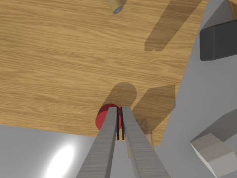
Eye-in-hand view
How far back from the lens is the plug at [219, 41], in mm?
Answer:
119 millimetres.
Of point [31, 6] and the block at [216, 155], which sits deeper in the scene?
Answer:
The block at [216, 155].
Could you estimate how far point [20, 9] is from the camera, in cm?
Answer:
13.1 centimetres.
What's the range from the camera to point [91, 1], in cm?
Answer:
12.8 centimetres.
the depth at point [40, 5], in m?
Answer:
0.130 metres.
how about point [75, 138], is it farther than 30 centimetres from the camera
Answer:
Nope.
